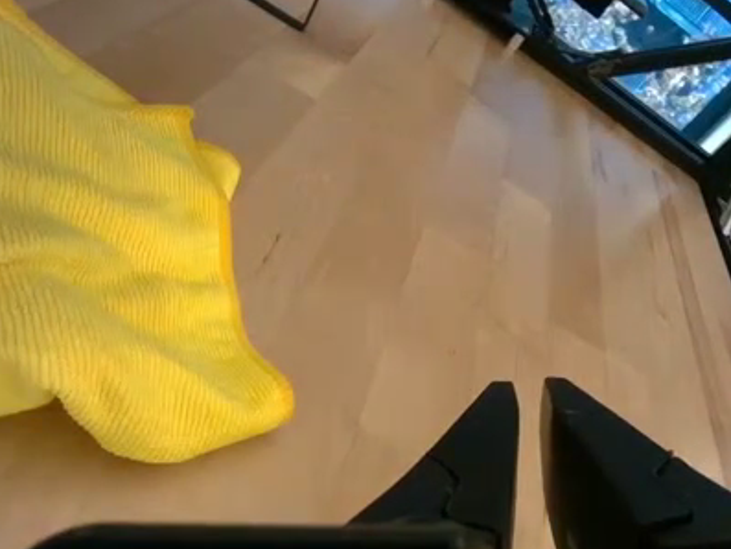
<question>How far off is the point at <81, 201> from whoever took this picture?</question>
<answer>0.227 metres.</answer>
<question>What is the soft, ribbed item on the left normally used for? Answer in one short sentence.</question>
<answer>It is normally used for wiping and cleaning surfaces.</answer>
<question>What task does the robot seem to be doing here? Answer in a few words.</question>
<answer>Handling or folding a cloth</answer>
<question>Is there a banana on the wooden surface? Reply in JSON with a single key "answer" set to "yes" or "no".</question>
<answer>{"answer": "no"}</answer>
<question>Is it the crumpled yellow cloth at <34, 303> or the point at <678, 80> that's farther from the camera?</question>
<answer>I'd go with the point at <678, 80>.</answer>
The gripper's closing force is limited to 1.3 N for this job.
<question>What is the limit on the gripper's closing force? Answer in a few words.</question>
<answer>1.3 N</answer>
